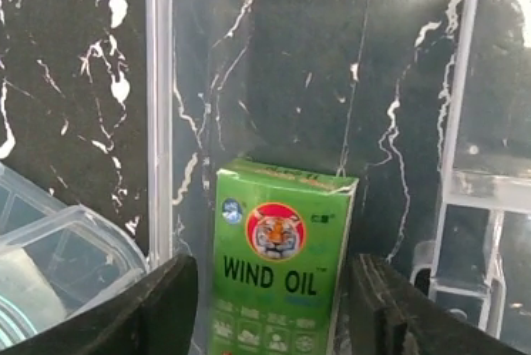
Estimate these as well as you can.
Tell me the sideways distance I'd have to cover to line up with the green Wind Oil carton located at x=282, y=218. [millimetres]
Right 4 mm
